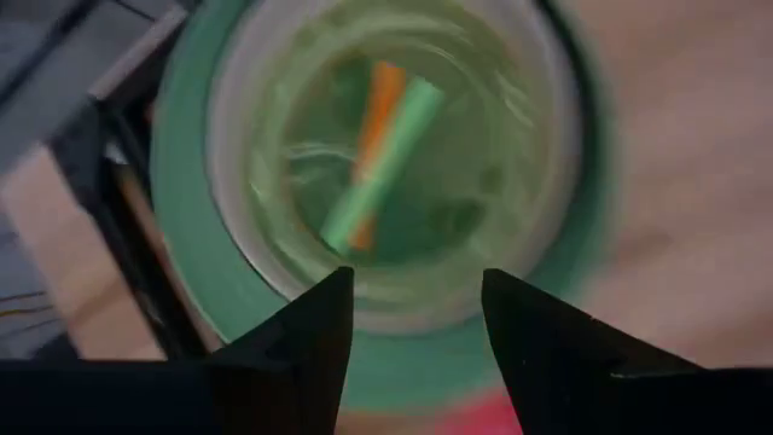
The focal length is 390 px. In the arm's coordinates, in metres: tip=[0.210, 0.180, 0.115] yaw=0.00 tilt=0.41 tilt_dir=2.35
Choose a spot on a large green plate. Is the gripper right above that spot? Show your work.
Large green plate: at (414, 372)
Going straight down, the gripper lands at: (461, 251)
Gap right in the picture: about -0.026 m
Gap up in the picture: about -0.068 m
Picture right, in the arm's axes = (cos(yaw), sin(yaw)) = (cos(0.00), sin(0.00)) = (1.000, 0.000)
Picture up, in the arm's axes = (-sin(yaw), cos(yaw)) = (0.000, 1.000)
Move = gap right * picture right + gap up * picture up = -0.026 * (1.000, 0.000) + (-0.068) * (0.000, 1.000) = (-0.026, -0.068) m
New position = tip + move = (0.210, 0.180) + (-0.026, -0.068) = (0.184, 0.112) m
Length of the move = sqrt((-0.026)^2 + (-0.068)^2) = 0.073 m
Lined up (within 0.02 m)? 0.073 >= 0.02, so no
